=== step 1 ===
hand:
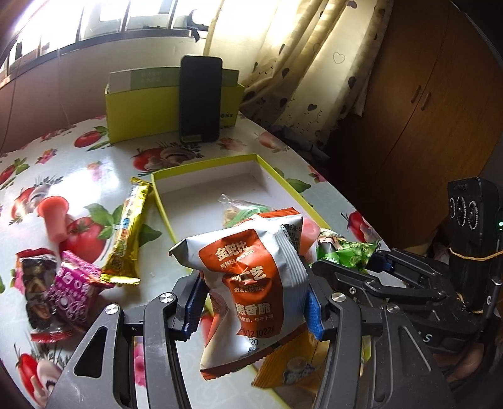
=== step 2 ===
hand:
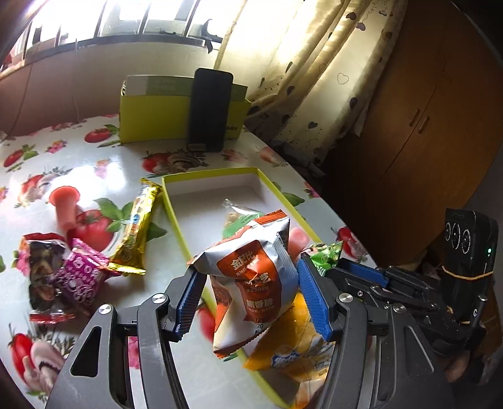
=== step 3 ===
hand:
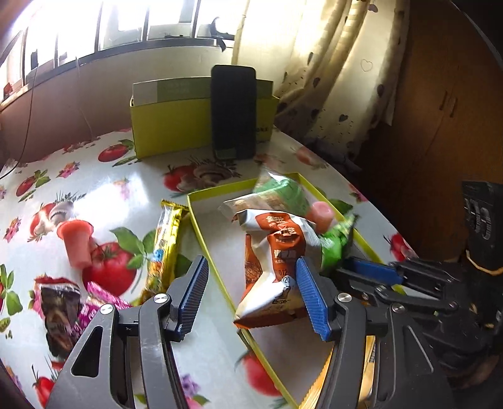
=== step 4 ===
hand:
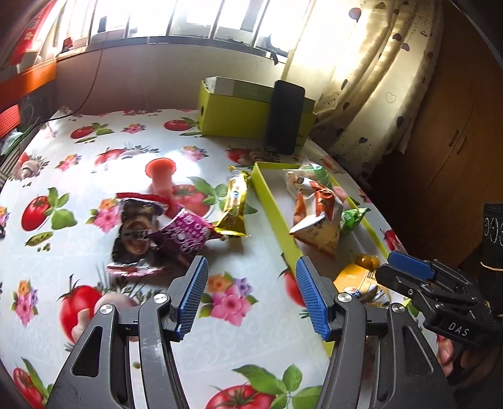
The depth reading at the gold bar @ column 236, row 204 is 231 mm.
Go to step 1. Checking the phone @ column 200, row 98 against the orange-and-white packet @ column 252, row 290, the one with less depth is the orange-and-white packet.
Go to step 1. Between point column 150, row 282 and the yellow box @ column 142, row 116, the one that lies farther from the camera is the yellow box @ column 142, row 116.
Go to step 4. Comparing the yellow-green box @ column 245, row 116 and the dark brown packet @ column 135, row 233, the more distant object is the yellow-green box.
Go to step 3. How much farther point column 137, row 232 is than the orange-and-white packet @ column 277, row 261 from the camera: 64 mm.
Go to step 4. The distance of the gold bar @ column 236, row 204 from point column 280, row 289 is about 110 mm.
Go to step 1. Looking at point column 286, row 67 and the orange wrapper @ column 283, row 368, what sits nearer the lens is the orange wrapper @ column 283, row 368.
